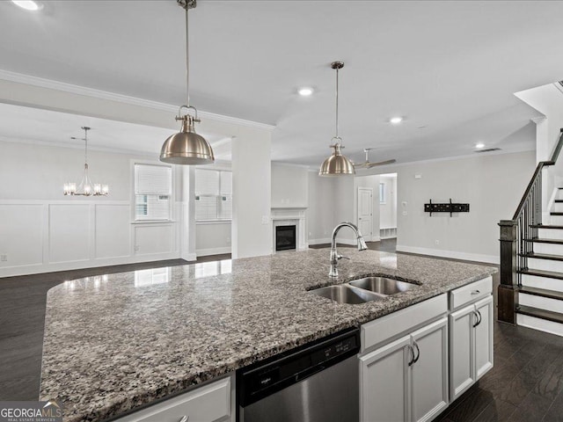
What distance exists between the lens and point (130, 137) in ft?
18.6

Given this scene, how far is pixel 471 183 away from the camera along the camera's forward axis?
7363mm

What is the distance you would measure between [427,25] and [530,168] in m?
6.16

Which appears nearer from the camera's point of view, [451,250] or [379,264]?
[379,264]

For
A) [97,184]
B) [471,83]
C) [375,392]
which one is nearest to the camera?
[375,392]

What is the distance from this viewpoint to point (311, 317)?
1.34m

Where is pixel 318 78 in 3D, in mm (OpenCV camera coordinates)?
(365, -1325, 3008)

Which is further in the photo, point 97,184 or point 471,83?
point 97,184

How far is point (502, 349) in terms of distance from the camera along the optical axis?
9.61ft

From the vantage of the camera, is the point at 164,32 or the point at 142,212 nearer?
the point at 164,32

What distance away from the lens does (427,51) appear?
249cm

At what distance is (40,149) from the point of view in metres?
6.09

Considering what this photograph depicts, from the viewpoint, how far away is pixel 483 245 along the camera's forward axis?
23.4 feet

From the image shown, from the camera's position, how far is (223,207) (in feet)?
27.6

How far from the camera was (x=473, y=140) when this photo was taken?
5770 millimetres

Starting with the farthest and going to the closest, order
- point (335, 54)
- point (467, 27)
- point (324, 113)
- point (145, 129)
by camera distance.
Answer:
point (145, 129)
point (324, 113)
point (335, 54)
point (467, 27)

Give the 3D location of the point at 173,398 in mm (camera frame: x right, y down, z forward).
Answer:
(-316, 551, 882)

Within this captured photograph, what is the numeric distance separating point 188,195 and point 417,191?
6.18 meters

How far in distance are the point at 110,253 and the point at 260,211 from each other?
4357mm

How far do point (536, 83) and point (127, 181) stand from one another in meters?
7.44

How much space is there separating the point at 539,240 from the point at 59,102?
591cm

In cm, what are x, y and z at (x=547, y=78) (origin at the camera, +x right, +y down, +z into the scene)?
(264, -131, 298)

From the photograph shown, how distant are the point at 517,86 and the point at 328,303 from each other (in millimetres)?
3342
